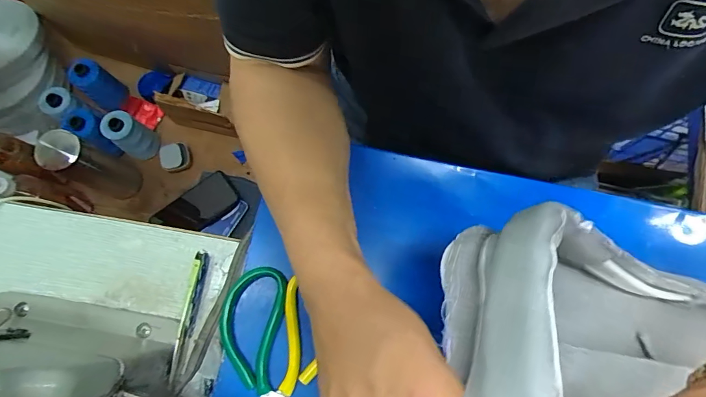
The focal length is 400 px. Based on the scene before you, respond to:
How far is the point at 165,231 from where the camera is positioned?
15.85 inches

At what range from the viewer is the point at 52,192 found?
2.068ft

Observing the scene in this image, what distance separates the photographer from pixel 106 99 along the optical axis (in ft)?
2.38

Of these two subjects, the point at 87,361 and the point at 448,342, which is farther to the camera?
the point at 87,361

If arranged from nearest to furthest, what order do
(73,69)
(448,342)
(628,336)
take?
(448,342) < (628,336) < (73,69)

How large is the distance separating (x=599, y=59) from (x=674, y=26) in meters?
0.04

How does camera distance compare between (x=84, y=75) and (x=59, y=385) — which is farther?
(x=84, y=75)

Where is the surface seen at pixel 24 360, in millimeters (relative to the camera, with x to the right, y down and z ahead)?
(-205, 101, 249)

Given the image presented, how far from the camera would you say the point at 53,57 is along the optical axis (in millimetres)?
661

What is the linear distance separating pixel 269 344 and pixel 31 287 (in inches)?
9.35

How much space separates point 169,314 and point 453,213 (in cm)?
29.3

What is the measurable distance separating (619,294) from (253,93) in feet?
1.09

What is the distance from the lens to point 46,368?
238 mm

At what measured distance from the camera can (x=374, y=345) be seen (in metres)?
0.20

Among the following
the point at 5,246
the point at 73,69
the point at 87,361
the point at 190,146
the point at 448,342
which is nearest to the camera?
the point at 448,342

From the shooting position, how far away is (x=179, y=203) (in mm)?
791

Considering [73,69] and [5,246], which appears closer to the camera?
[5,246]

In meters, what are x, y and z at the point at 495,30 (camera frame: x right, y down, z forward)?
(0.087, -0.103, 0.243)

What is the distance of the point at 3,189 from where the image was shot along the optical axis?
60.3 centimetres

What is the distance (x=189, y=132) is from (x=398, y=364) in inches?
28.15

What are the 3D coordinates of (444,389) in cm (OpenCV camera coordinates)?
(4.5, 9.3, 19.4)

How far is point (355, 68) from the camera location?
330 mm

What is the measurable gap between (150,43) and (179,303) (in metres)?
0.47
